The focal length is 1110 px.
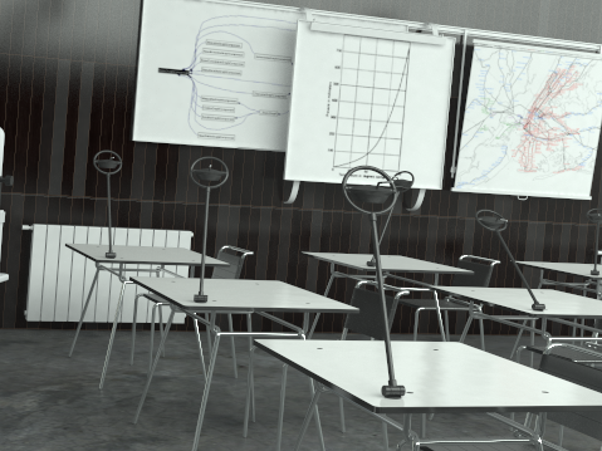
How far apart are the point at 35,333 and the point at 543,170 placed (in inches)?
154

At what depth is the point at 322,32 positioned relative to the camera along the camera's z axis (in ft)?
24.7

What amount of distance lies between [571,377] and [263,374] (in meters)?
3.14

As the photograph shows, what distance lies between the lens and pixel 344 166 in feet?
25.1

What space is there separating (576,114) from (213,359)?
5.06 metres

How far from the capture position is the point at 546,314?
4531 mm

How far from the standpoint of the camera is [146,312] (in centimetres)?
738

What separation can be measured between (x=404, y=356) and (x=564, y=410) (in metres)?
0.65

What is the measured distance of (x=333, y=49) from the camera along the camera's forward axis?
297 inches

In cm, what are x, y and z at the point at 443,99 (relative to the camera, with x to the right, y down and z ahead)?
(100, -89, 788)

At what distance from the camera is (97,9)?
23.6 feet

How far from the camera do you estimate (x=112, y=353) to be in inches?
258

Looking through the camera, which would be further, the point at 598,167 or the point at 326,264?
the point at 598,167

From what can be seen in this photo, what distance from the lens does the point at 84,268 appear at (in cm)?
724

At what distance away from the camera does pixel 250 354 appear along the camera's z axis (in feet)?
15.6

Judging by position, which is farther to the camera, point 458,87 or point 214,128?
point 458,87

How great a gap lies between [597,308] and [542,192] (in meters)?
3.64

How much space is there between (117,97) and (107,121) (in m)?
0.17

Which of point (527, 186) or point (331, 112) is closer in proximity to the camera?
point (331, 112)

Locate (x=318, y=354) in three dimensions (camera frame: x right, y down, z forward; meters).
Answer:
(0.05, 0.37, 3.16)

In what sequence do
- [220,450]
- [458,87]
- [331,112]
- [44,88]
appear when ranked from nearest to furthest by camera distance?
[220,450] < [44,88] < [331,112] < [458,87]

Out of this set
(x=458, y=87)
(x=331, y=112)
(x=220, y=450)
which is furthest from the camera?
(x=458, y=87)

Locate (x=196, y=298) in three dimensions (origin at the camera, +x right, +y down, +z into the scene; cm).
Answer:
(-38, 27, 410)
